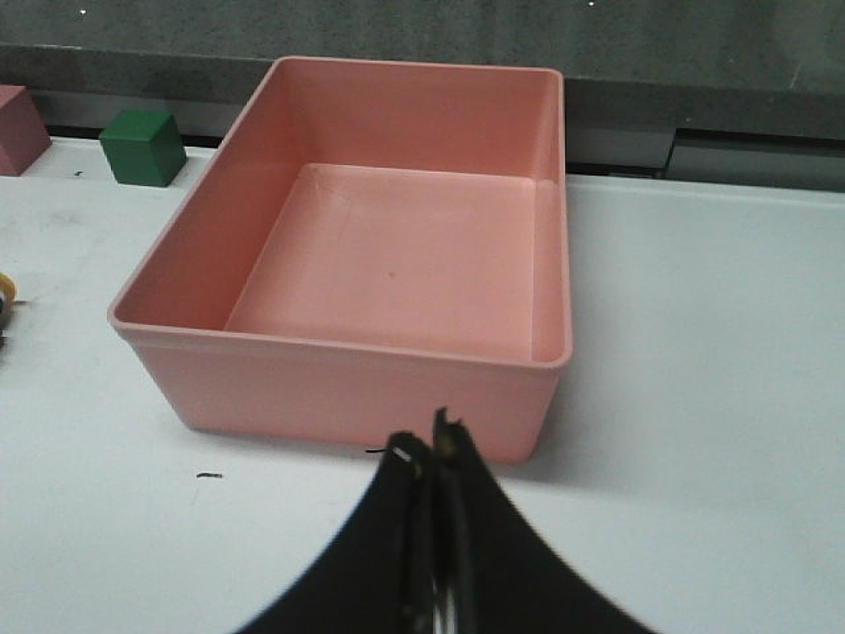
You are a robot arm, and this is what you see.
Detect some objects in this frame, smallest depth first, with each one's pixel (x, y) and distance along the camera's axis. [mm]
pink plastic bin: [370, 248]; 526 mm
green block: [139, 147]; 566 mm

